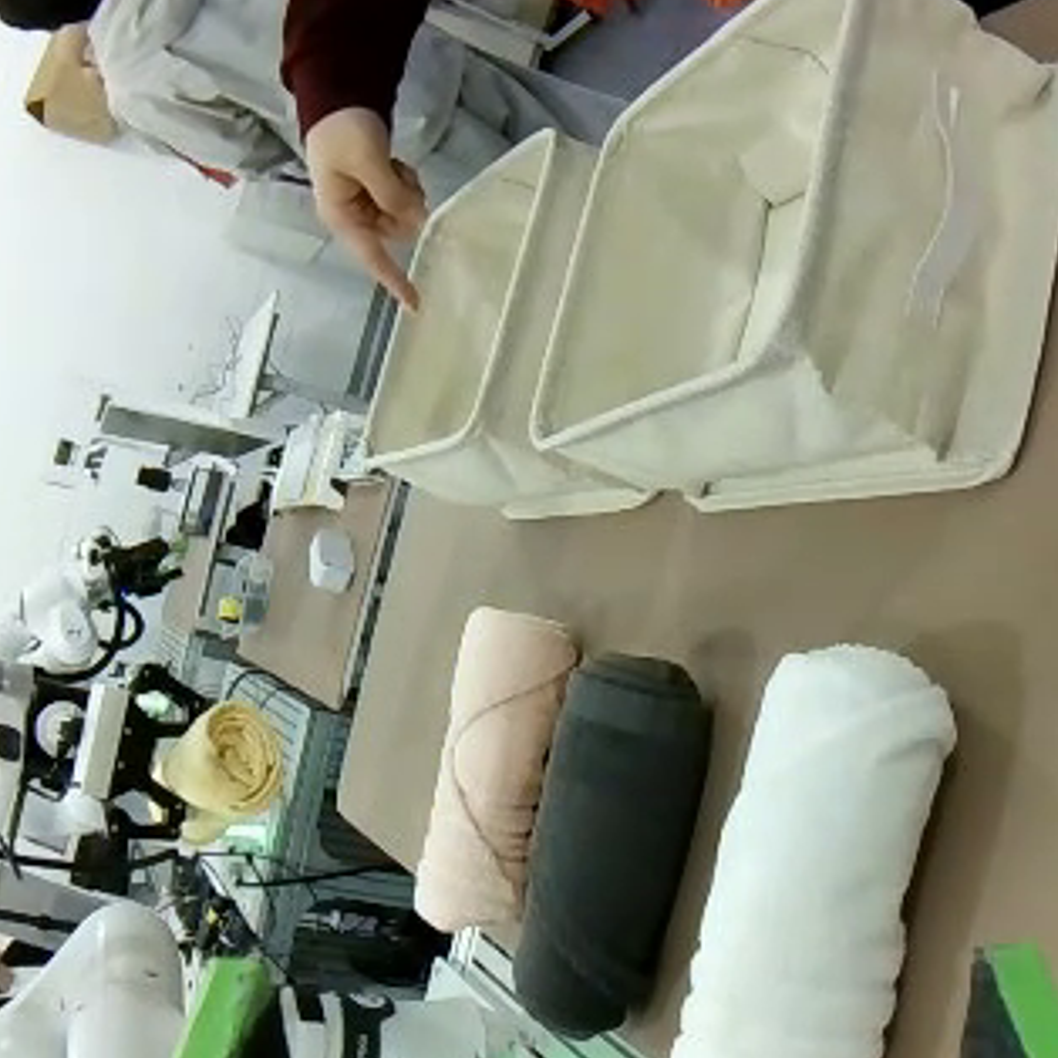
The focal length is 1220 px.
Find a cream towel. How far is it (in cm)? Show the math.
Position in the image: (507, 675)
Opposite edges: (456, 928), (526, 619)
Span in the image = √((526 − 456)² + (928 − 619)²) = 317 px
Physical span ≈ 21.2 cm
Distance = focal length × physical span / span in the image = 1220 × 21.2 / 317 = 81.6 cm
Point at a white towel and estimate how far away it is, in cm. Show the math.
Position in the image: (800, 935)
Opposite edges: (711, 882), (901, 925)
Span in the image = √((901 − 711)² + (925 − 882)²) = 195 px
Physical span ≈ 8.0 cm
Distance = focal length × physical span / span in the image = 1220 × 8.0 / 195 = 50.1 cm
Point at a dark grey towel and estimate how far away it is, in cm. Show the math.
Position in the image: (628, 756)
Opposite edges: (571, 1036), (649, 660)
Span in the image = √((649 − 571)² + (1036 − 660)²) = 384 px
Physical span ≈ 20.9 cm
Distance = focal length × physical span / span in the image = 1220 × 20.9 / 384 = 66.4 cm
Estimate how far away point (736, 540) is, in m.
0.700
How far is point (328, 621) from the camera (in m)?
2.171
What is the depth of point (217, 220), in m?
4.771
